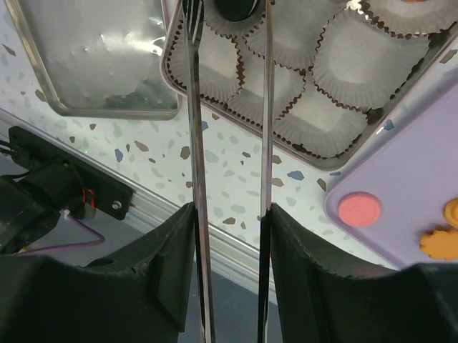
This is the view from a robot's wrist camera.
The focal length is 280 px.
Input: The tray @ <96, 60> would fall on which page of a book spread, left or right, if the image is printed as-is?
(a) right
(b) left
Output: b
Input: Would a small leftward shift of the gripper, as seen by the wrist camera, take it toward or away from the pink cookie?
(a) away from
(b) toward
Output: a
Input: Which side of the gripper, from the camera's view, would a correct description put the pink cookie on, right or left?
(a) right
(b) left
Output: a
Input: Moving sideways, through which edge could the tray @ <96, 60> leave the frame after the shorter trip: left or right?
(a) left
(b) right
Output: a
